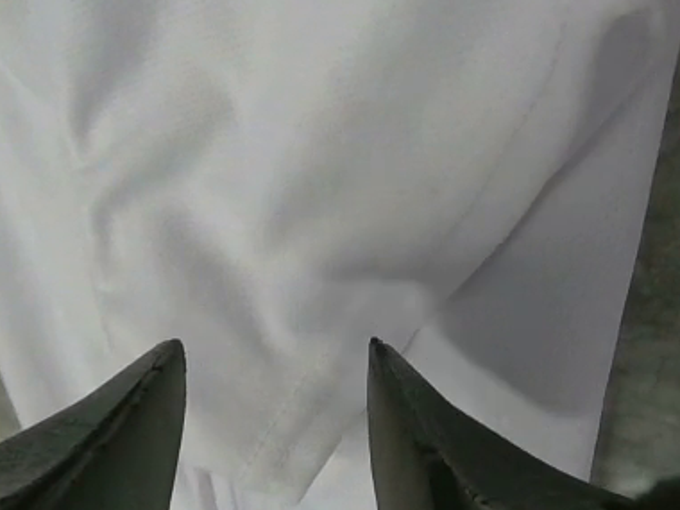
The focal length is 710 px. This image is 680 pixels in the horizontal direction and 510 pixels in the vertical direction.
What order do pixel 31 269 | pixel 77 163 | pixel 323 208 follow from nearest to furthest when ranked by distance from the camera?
1. pixel 323 208
2. pixel 77 163
3. pixel 31 269

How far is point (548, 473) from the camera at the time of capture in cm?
8.2

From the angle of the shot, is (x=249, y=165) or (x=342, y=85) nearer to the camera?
(x=342, y=85)

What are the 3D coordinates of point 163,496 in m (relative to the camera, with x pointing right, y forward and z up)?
(-0.032, 0.124, -0.044)

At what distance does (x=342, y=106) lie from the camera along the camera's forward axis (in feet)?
0.471

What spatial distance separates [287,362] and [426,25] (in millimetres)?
94

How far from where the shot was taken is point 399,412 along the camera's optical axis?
104mm

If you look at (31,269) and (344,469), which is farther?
(31,269)

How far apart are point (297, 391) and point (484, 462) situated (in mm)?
106

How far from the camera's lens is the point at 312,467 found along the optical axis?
0.199 m

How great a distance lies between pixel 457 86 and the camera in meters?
0.131

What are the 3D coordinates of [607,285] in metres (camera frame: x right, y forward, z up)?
(0.050, 0.135, -0.006)

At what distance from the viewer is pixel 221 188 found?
0.172 metres

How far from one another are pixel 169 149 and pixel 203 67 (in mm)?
25

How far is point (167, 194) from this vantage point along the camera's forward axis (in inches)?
7.07

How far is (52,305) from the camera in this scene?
242mm

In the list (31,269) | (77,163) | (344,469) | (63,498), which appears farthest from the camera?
(31,269)

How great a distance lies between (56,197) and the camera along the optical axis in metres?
0.205

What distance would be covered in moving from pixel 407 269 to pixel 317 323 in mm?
30

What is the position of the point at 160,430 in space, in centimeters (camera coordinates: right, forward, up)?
(-3.1, 12.0, -3.1)

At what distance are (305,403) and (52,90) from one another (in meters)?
0.105

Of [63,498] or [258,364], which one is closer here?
[63,498]

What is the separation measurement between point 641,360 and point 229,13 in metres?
0.109
